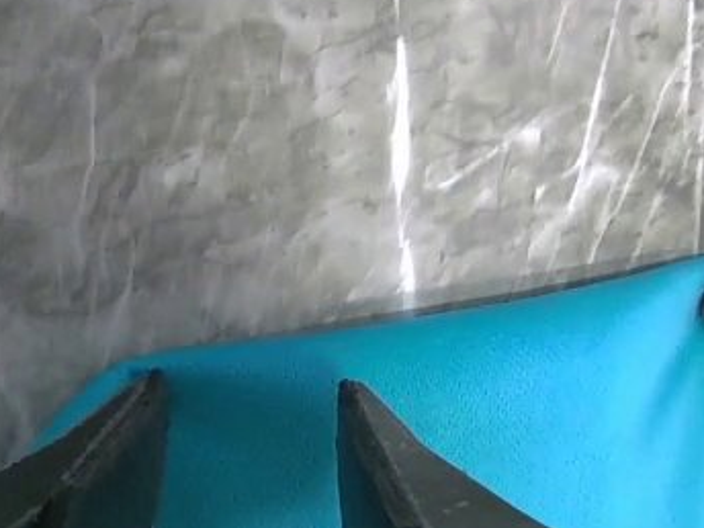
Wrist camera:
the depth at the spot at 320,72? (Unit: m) 0.160
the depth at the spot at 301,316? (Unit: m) 0.168
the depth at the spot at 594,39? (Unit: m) 0.203
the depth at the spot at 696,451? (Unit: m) 0.239
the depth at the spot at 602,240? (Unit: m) 0.220
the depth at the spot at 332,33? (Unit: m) 0.160
